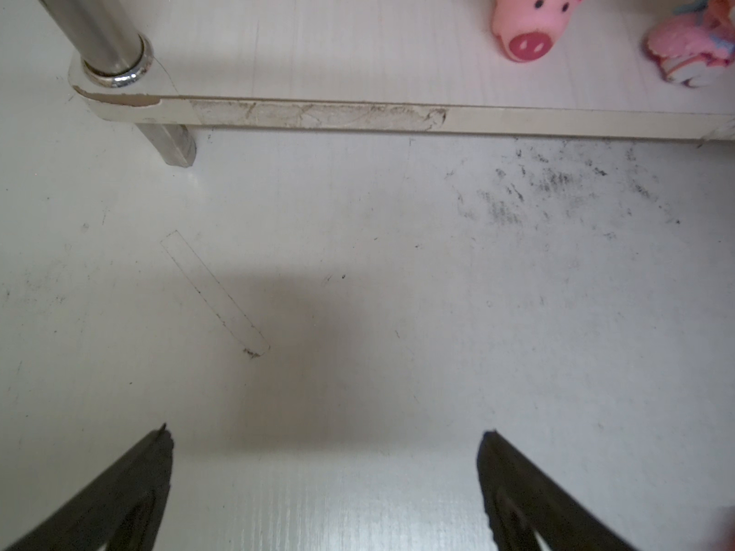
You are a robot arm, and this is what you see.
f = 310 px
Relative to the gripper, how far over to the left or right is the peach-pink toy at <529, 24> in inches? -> Right by 3.5 inches.
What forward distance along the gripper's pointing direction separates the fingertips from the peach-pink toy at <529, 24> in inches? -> 4.0 inches.
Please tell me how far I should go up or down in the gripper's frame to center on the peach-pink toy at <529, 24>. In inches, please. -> Up by 4.7 inches.
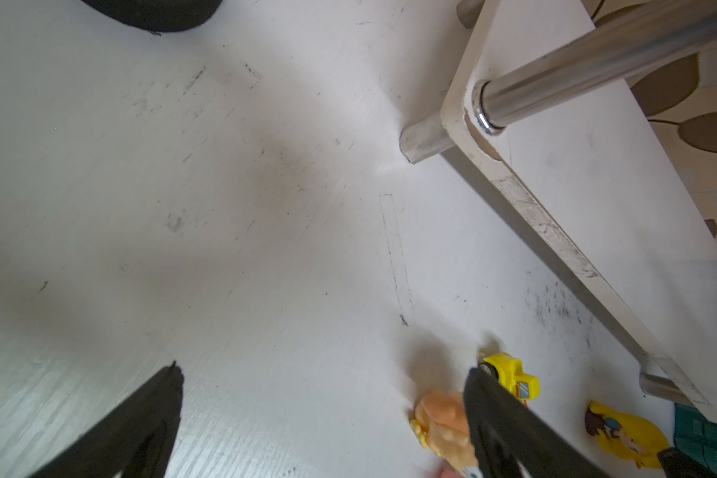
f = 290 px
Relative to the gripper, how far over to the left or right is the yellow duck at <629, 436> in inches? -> Right by 12.1 inches.
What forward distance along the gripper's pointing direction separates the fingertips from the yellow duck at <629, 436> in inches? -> 4.0 inches.
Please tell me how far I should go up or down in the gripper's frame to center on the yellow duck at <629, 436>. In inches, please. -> Down by 8.7 inches.
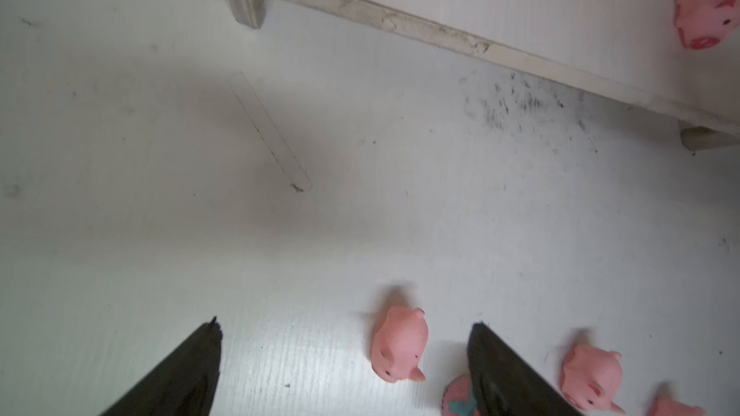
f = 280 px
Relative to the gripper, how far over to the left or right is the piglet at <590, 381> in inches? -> Right by 7.3 inches.
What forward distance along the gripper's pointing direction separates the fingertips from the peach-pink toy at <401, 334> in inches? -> 2.1 inches.
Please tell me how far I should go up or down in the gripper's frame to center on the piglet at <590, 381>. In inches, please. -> Down by 5.2 inches.
